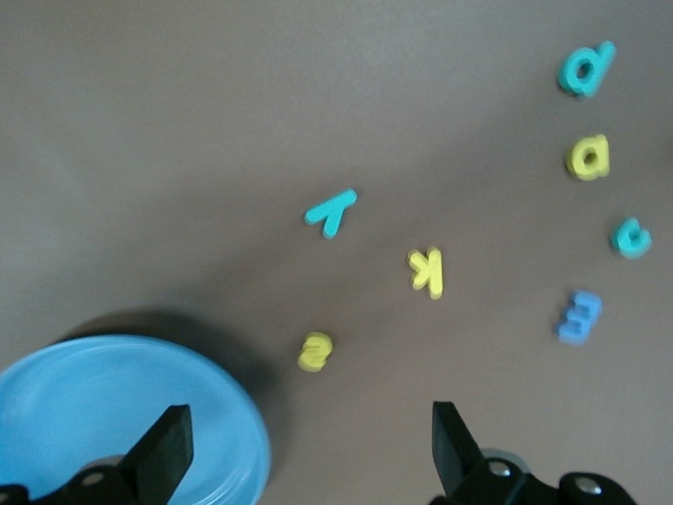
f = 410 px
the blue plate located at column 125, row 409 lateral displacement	Left 14.6 centimeters.
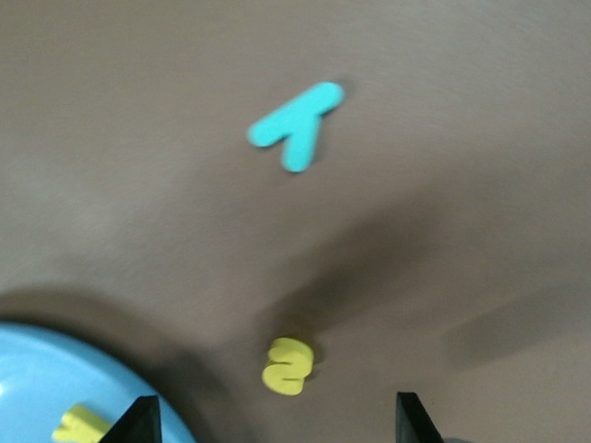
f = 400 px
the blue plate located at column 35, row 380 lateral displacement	Left 12.9 centimeters.
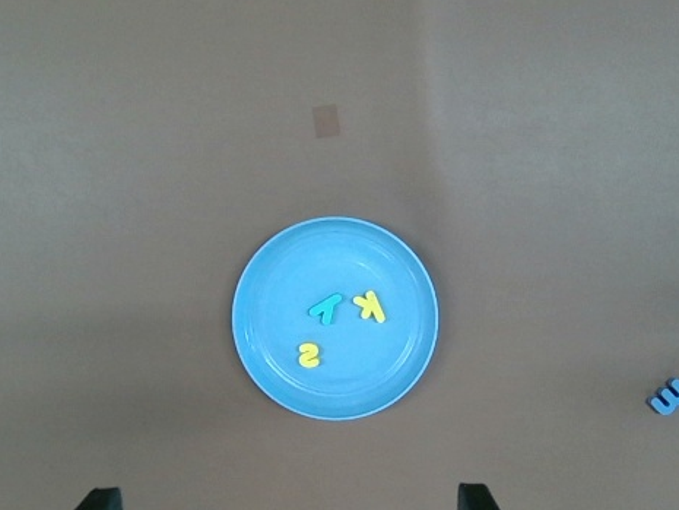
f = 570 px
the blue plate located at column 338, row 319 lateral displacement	Right 1.9 centimeters.
